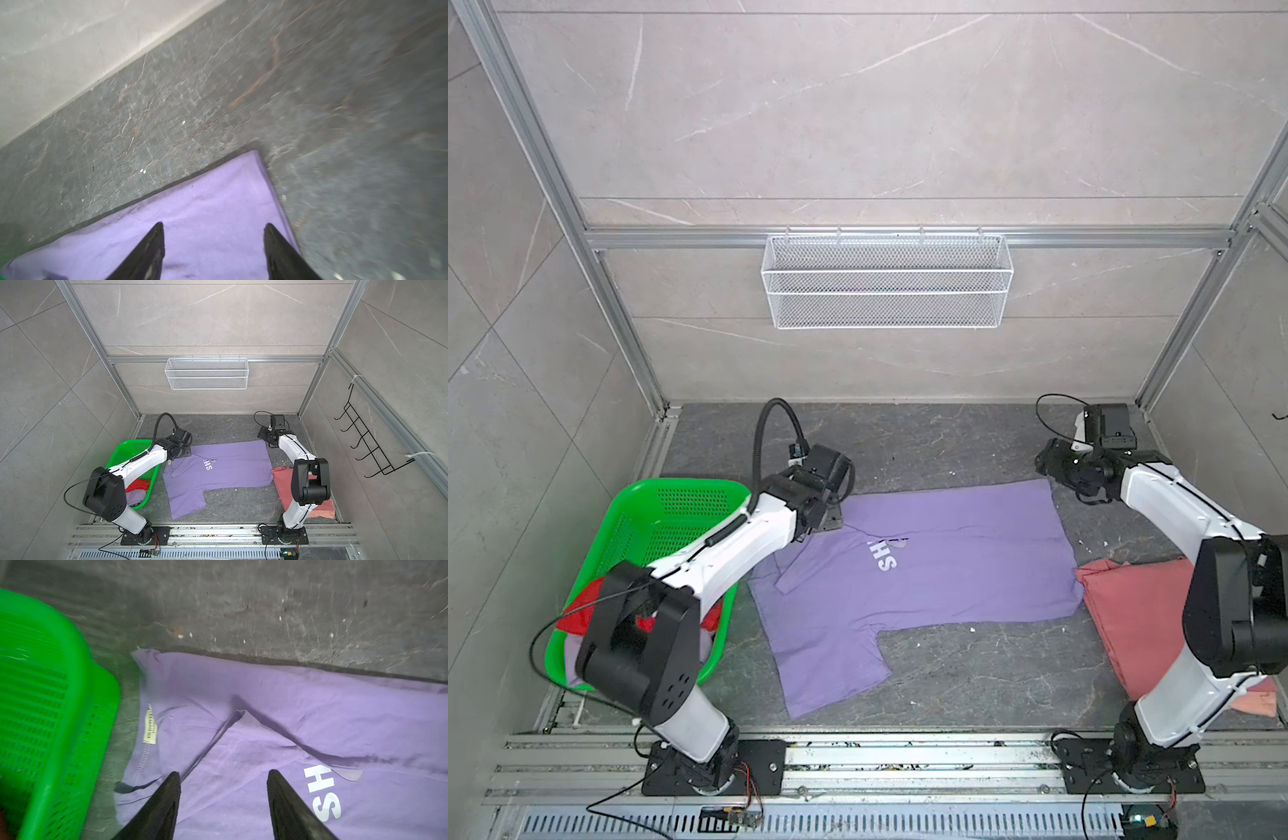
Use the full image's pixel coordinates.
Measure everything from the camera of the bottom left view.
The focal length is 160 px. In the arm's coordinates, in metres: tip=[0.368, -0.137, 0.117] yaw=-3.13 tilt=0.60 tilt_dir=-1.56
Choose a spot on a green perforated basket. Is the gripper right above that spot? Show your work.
Green perforated basket: pixel (60, 681)
Where the gripper would land: (222, 749)
Gap right in the image ≈ -0.204 m
Gap up in the image ≈ 0.079 m
Image right, in the arm's axes = (cos(yaw), sin(yaw)) = (cos(-3.13), sin(-3.13)) = (-1.000, -0.012)
Image up, in the arm's axes = (-sin(yaw), cos(yaw)) = (0.012, -1.000)
Move = gap right × image right + gap up × image up = -0.204 × (-1.000, -0.012) + 0.079 × (0.012, -1.000) = (0.205, -0.077) m
Target = tip + move = (0.368, -0.137) + (0.205, -0.077) = (0.573, -0.214) m
Length of the move = √(0.205² + (-0.077)²) = 0.219 m
Lined up (within 0.02 m)? 0.219 ≥ 0.02, so no
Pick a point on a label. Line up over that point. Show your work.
Label: pixel (150, 727)
Where the gripper would land: (222, 749)
Gap right in the image ≈ -0.091 m
Gap up in the image ≈ 0.026 m
Image right, in the arm's axes = (cos(yaw), sin(yaw)) = (cos(-3.13), sin(-3.13)) = (-1.000, -0.012)
Image up, in the arm's axes = (-sin(yaw), cos(yaw)) = (0.012, -1.000)
Move = gap right × image right + gap up × image up = -0.091 × (-1.000, -0.012) + 0.026 × (0.012, -1.000) = (0.091, -0.025) m
Target = tip + move = (0.368, -0.137) + (0.091, -0.025) = (0.459, -0.162) m
Length of the move = √(0.091² + (-0.025)²) = 0.094 m
Lined up to begin with (within 0.02 m)? 0.094 ≥ 0.02, so no
